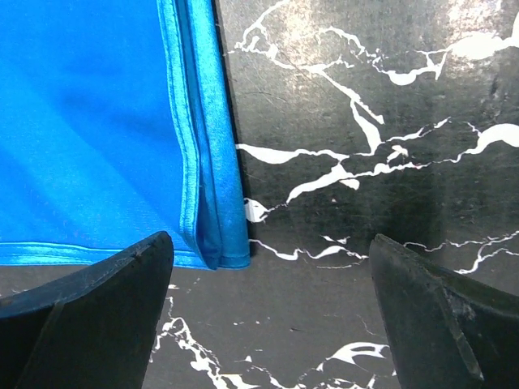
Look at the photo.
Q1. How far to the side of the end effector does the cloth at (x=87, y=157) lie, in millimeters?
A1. 89 mm left

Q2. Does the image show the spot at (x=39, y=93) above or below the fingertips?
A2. above

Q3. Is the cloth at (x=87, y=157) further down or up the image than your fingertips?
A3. up

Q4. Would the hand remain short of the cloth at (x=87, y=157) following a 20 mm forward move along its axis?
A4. yes

